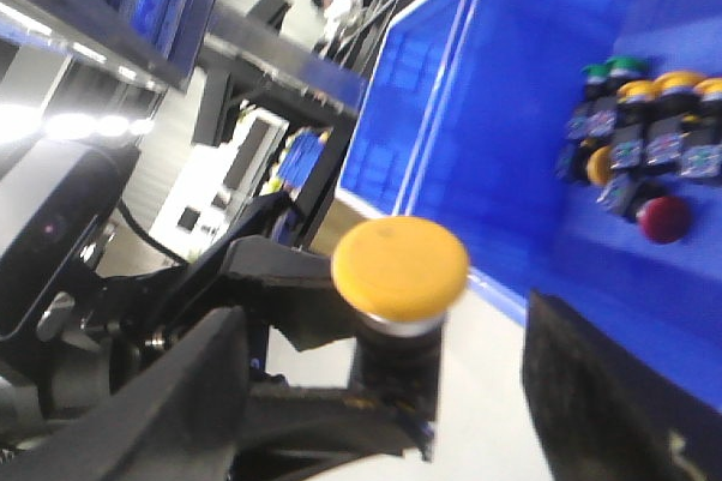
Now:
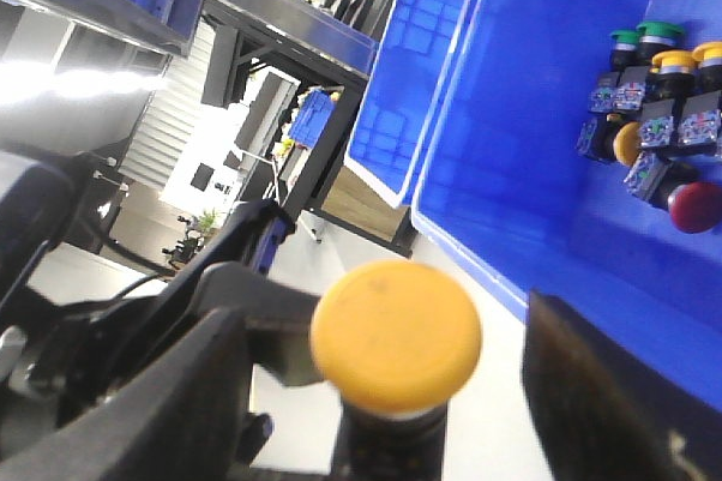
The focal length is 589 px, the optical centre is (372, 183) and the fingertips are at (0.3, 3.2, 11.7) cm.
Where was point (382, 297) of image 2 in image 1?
[389, 240]
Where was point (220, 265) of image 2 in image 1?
[244, 238]
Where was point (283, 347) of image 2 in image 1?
[298, 310]
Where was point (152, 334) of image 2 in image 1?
[187, 295]
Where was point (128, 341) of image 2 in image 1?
[167, 300]
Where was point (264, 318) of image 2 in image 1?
[285, 277]
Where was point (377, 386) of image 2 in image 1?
[388, 300]
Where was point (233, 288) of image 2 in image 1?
[257, 254]
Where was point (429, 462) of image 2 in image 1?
[427, 382]
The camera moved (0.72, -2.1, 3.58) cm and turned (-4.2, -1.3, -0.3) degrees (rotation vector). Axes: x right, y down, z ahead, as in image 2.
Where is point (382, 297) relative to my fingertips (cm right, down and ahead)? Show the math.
Same point in image 1: (389, 240)
Lens distortion: small
Without the rotation = (389, 240) rotated by (4.2, 1.3, 0.3) degrees = (402, 197)
Shift in y = 197 - 297 = -100 px
Pixels from centre = 197 - 183 = 14 px
Depth = (focal length * move down - pixels from centre * move ahead) / shift = (589 * (-2.1) - 14 * 3.58) / (-100) = (-1236.9 - 50.12) / (-100) = -1287.02 / (-100) = 12.9 cm
Right of the camera = (x - centre x) * depth / focal length = (382 - 372) * 12.9 / 589 = 0.2 cm
Down from the camera = (y - centre y) * depth / focal length = (297 - 183) * 12.9 / 589 = 2.5 cm
From the fingertips = (right, down, depth) - fingertips = (0.2, 2.5, 12.9) - (0.3, 3.2, 11.7) = (-0.1, -0.7, 1.2) cm
Would closing now pinch that exact spot? maybe
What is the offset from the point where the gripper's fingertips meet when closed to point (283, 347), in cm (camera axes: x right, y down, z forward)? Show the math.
Same point in image 1: (298, 310)
Lens distortion: small
Without the rotation = (298, 310) rotated by (4.2, 1.3, 0.3) degrees = (312, 265)
Shift in y = 265 - 347 = -82 px
Pixels from centre = 265 - 183 = 82 px
Depth = (focal length * move down - pixels from centre * move ahead) / shift = (589 * (-2.1) - 82 * 3.58) / (-82) = (-1236.9 - 293.56) / (-82) = -1530.46 / (-82) = 18.7 cm
Right of the camera = (x - centre x) * depth / focal length = (283 - 372) * 18.7 / 589 = -2.8 cm
Down from the camera = (y - centre y) * depth / focal length = (347 - 183) * 18.7 / 589 = 5.2 cm
From the fingertips = (right, down, depth) - fingertips = (-2.8, 5.2, 18.7) - (0.3, 3.2, 11.7) = (-3.1, 2.0, 7.0) cm
Would closing now pinch that exact spot? no
